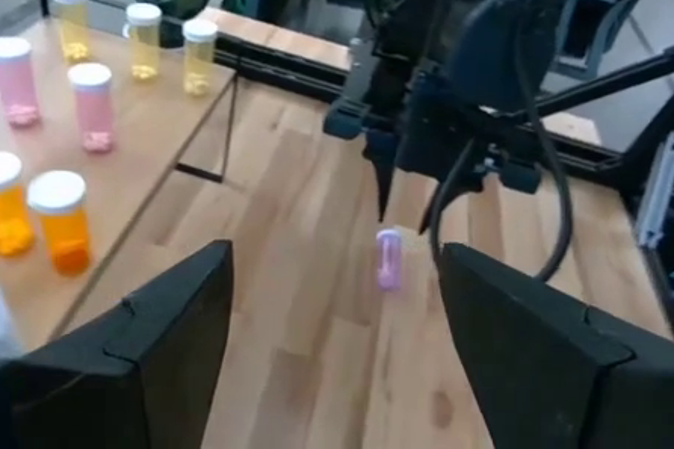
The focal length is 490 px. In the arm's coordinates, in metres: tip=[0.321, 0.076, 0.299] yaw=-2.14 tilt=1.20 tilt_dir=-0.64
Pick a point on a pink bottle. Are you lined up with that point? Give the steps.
Pink bottle: pixel (8, 49)
Spot straight below the gripper: below the picture
Gap right in the picture ≈ -0.197 m
Gap up in the picture ≈ 0.239 m
Picture right, in the arm's axes = (cos(yaw), sin(yaw)) = (cos(-2.14), sin(-2.14)) = (-0.539, -0.842)
Picture up, in the arm's axes = (-sin(yaw), cos(yaw)) = (0.842, -0.539)
Move = gap right · picture right + gap up · picture up = -0.197 · (-0.539, -0.842) + 0.239 · (0.842, -0.539) = (0.307, 0.037) m
New position = tip + move = (0.321, 0.076) + (0.307, 0.037) = (0.628, 0.113) m
Length of the move = √(0.307² + 0.037²) = 0.309 m
Lined up (within 0.02 m)? 0.309 ≥ 0.02, so no
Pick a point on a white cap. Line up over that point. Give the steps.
White cap: pixel (55, 191)
Spot straight below the gripper: below the picture
Gap right in the picture ≈ -0.121 m
Gap up in the picture ≈ 0.115 m
Picture right, in the arm's axes = (cos(yaw), sin(yaw)) = (cos(-2.14), sin(-2.14)) = (-0.539, -0.842)
Picture up, in the arm's axes = (-sin(yaw), cos(yaw)) = (0.842, -0.539)
Move = gap right · picture right + gap up · picture up = -0.121 · (-0.539, -0.842) + 0.115 · (0.842, -0.539) = (0.162, 0.040) m
New position = tip + move = (0.321, 0.076) + (0.162, 0.040) = (0.483, 0.116) m
Length of the move = √(0.162² + 0.040²) = 0.167 m
Already lined up (within 0.02 m)? 0.167 ≥ 0.02, so no
